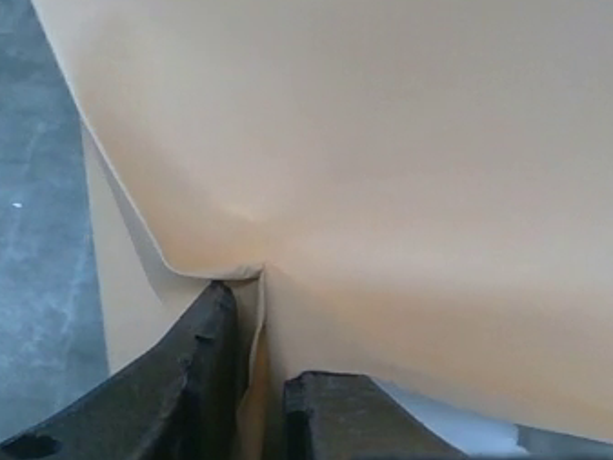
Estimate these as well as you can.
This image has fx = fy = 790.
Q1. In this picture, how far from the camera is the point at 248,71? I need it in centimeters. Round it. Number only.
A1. 21

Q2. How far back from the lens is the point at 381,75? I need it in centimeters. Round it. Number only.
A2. 21

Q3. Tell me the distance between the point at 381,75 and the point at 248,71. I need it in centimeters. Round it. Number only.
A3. 4

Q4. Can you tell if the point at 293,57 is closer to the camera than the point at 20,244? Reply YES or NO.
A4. YES

